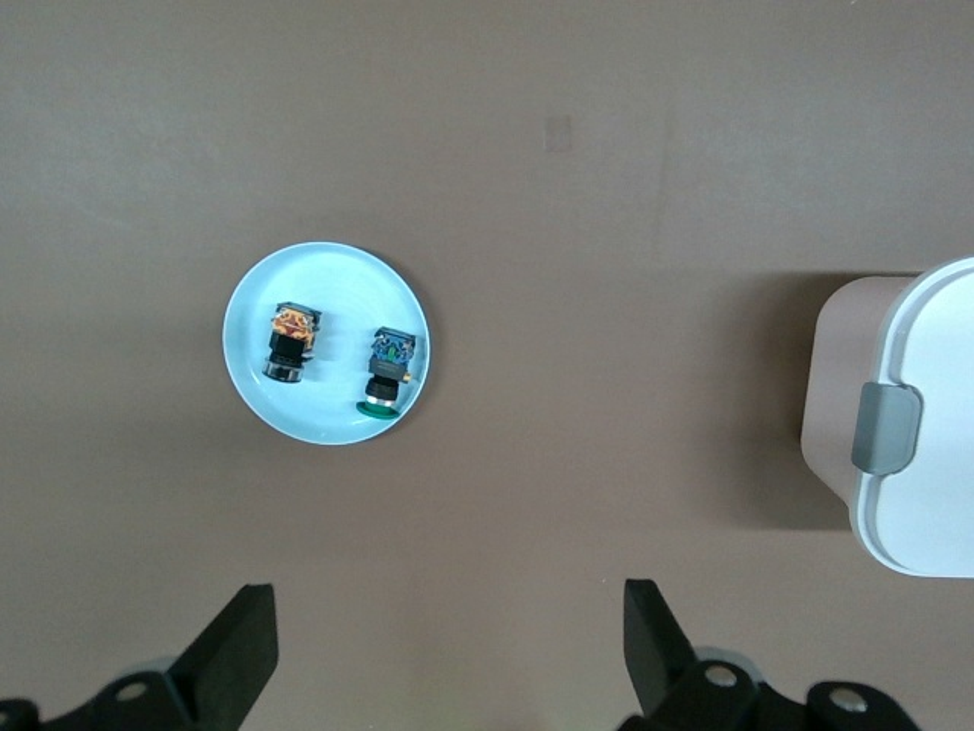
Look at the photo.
### After a pan to centre the grey clip that goes twice as far as needed, on which side of centre does the grey clip end up, right or left?
left

### If I put my fingers on the left side of the grey clip, from the camera's view, are they between the grey clip and the orange switch?
yes

### If a crop mistakenly cut the orange switch out of the photo, which half was removed, right or left?
left

